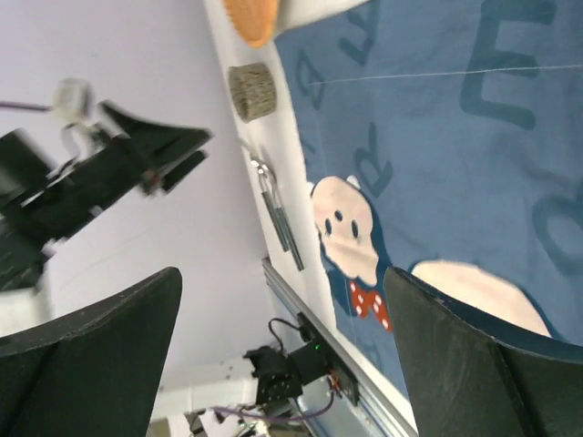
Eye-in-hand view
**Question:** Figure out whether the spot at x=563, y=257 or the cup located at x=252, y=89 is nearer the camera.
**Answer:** The spot at x=563, y=257 is in front.

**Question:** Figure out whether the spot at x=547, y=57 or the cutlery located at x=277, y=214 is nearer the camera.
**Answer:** The spot at x=547, y=57 is in front.

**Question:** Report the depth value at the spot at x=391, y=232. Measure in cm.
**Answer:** Somewhere near 32.4 cm.

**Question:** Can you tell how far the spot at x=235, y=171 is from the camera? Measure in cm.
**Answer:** 77.4 cm or so.

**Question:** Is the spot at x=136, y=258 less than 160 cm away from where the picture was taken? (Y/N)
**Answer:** Y.

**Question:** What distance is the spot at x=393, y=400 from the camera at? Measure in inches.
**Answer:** It's about 18.3 in away.

